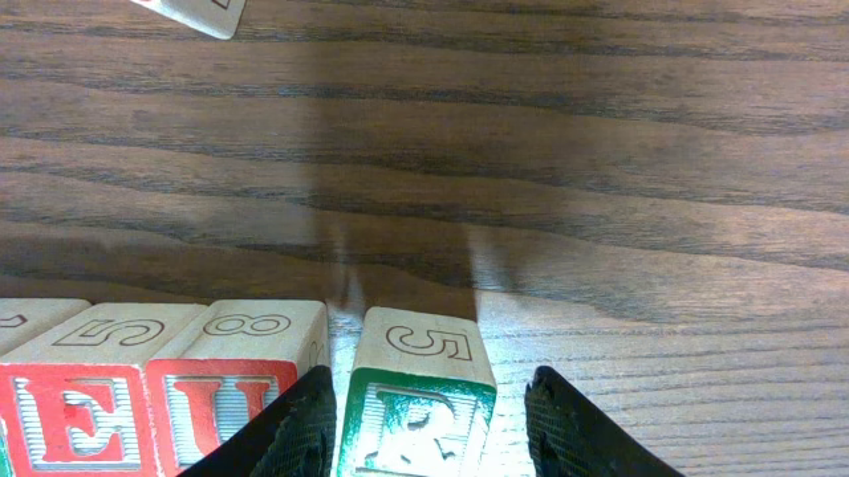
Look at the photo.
(1) Suppose the picture is rotated 270 degrees clockwise. Is the red-lettered wooden cube at (240, 355) then in the bottom or top half?
Solution: Bottom
(2) To approach the green block at (417, 416) from the side facing the red-lettered wooden cube at (240, 355), do I come in from the right or left, in the camera view?
Solution: Left
